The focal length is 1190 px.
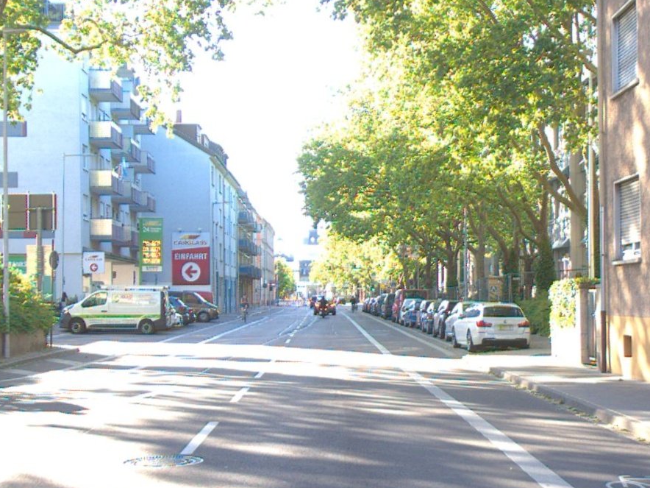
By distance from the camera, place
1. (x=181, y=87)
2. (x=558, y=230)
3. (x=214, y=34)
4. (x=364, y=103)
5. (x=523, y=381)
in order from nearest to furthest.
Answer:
(x=523, y=381)
(x=214, y=34)
(x=181, y=87)
(x=364, y=103)
(x=558, y=230)

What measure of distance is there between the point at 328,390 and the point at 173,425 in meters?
5.57

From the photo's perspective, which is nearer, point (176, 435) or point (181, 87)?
point (176, 435)

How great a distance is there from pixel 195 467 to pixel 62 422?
4.35 m

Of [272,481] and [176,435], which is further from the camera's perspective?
[176,435]

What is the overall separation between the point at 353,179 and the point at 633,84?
50785 mm

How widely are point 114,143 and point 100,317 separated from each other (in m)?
23.1

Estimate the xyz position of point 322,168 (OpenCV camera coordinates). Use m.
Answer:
(-0.11, -4.39, 72.47)

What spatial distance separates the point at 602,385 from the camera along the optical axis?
1817 cm

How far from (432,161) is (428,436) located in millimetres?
38740

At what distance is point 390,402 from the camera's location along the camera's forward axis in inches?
664

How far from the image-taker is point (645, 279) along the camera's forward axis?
20147 mm

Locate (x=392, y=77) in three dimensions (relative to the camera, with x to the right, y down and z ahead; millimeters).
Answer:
(2744, -6410, 48323)

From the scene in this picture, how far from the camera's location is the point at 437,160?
51.7m

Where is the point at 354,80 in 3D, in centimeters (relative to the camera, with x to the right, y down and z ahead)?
(157, -800, 6158)

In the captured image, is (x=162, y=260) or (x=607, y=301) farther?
(x=162, y=260)

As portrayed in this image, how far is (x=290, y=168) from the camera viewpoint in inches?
2809

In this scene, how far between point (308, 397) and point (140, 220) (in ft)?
203

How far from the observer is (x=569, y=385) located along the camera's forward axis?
1853 centimetres

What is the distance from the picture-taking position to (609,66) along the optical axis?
22.7 meters

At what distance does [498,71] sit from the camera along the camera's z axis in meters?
27.6

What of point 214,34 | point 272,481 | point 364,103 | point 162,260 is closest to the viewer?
point 272,481

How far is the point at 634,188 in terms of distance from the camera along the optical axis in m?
21.2
